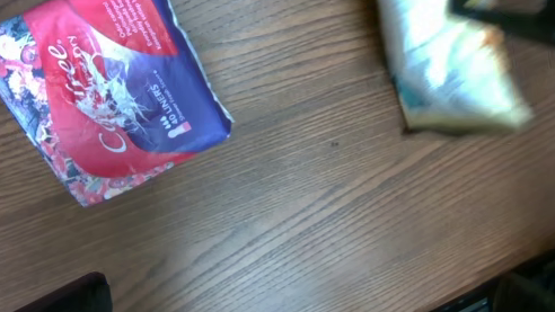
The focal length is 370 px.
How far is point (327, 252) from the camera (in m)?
0.382
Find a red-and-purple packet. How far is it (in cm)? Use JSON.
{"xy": [89, 67], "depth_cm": 23.0}
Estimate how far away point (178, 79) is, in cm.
24.9
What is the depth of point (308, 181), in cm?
35.5
